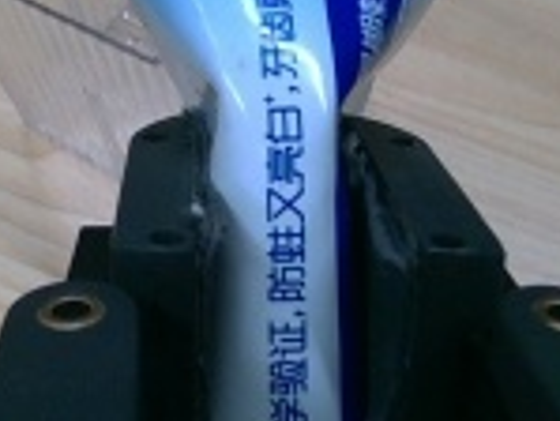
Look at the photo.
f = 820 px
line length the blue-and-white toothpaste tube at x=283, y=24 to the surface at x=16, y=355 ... 0.048 m
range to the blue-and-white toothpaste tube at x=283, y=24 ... 0.094 m
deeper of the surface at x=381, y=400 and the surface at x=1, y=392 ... The surface at x=381, y=400
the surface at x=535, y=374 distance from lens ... 0.068 m
